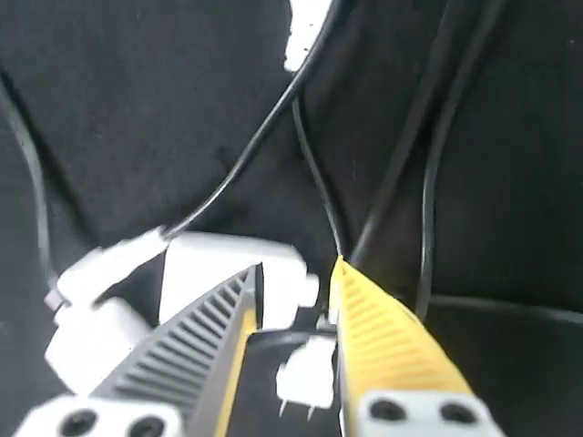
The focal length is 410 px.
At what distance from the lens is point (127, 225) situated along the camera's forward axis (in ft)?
0.520

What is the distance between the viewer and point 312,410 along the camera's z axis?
0.188 metres

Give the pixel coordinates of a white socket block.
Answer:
[228,273]

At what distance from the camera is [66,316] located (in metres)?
0.152

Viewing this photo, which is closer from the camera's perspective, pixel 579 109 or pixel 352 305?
pixel 352 305

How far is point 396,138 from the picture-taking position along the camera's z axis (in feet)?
0.489

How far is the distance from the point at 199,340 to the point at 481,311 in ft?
0.421

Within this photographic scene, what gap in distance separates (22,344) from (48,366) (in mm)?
14

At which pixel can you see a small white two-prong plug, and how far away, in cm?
(305, 381), 16.7 cm

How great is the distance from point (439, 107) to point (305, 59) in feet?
0.164

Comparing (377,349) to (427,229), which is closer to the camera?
(377,349)

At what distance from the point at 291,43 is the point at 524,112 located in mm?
85

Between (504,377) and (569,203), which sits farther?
(504,377)

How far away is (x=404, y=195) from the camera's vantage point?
0.156 metres

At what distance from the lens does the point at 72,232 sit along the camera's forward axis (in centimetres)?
15.9

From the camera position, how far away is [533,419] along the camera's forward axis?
0.624 feet

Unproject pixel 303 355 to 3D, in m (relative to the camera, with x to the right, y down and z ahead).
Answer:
(0.009, 0.057, 0.166)

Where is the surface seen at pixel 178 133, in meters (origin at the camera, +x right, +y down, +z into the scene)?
(-0.037, -0.028, 0.147)

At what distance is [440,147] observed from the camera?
5.93 inches
